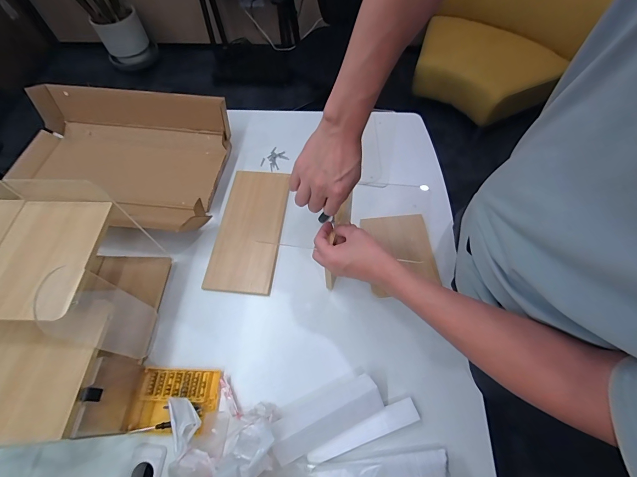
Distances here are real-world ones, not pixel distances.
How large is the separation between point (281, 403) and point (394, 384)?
0.22 meters

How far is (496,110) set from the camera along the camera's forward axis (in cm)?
161.6

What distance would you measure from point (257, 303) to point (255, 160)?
42.3 centimetres

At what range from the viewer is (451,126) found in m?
1.99

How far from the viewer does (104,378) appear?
0.58 m

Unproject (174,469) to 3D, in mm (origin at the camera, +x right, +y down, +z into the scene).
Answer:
(-229, 368, 493)

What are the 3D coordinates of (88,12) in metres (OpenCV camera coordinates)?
(-1.454, -1.430, 1.959)

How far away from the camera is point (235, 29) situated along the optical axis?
6.901 ft

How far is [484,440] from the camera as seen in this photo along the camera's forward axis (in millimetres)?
556

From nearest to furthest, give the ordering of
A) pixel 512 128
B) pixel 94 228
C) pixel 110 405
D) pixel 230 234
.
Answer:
pixel 94 228 < pixel 110 405 < pixel 230 234 < pixel 512 128

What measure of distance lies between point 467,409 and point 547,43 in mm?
1781

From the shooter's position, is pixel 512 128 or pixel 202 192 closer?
pixel 202 192

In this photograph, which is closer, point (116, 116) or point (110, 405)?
point (110, 405)

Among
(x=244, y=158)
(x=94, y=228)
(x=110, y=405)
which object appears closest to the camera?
(x=94, y=228)

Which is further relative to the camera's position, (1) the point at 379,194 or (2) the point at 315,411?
(1) the point at 379,194

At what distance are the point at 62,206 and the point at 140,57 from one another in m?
2.21

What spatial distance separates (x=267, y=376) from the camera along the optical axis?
24.45 inches

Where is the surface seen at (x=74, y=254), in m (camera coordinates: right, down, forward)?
(-0.378, 0.024, 0.480)

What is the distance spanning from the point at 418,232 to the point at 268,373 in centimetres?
47.0

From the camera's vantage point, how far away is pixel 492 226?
367mm

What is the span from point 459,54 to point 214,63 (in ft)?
5.18

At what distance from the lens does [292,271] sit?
713 millimetres

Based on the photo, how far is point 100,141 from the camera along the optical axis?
0.92 metres
